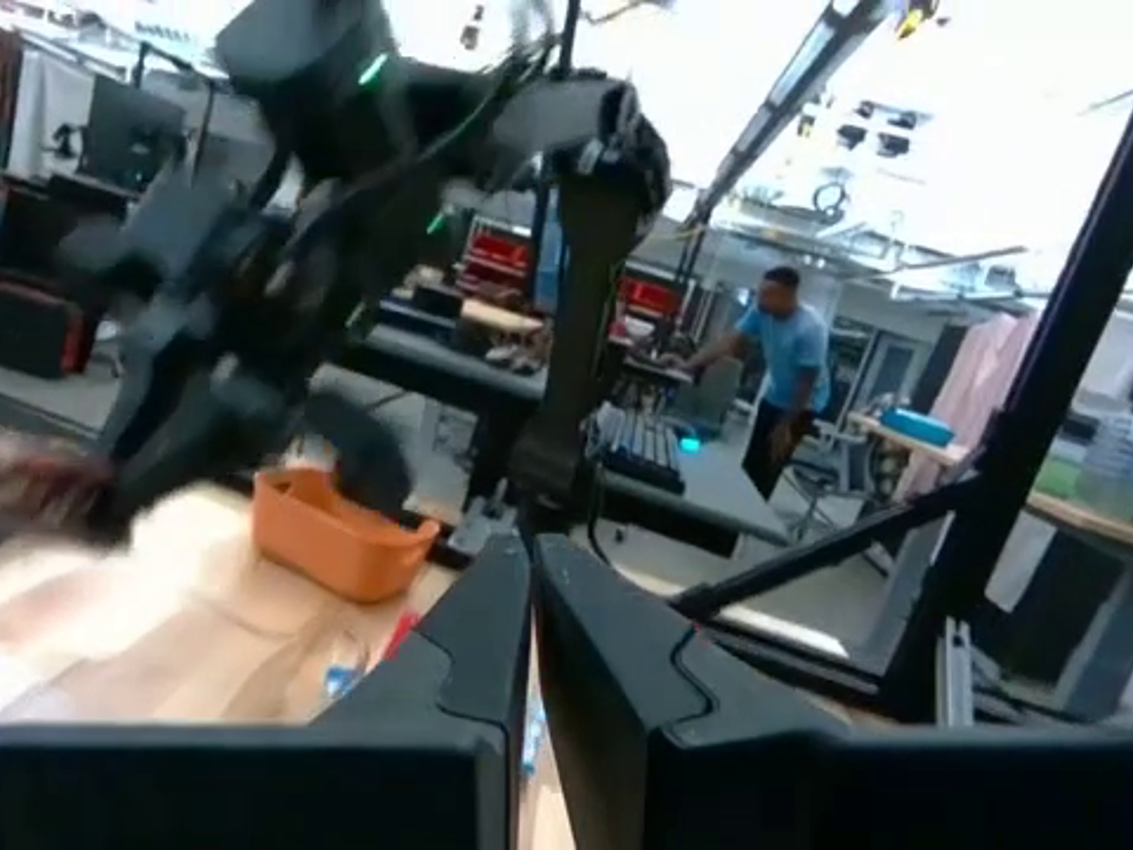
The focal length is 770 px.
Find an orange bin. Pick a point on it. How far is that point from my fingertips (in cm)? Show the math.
Where the fingertips would meet: at (533, 566), depth ≈ 11.0 cm
Orange bin: at (317, 532), depth ≈ 61.8 cm
Ahead = object depth − fingertip depth = 61.8 − 11.0 = 50.8 cm
Right of the fingertips ≈ -12.7 cm
Down from the fingertips ≈ 6.2 cm
Straight-line distance = √(ahead² + right² + down²) = √(50.8² + (-12.7)² + 6.2²) = 52.7 cm
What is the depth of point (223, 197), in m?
0.281
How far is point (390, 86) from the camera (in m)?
0.308
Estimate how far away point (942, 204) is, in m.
4.094
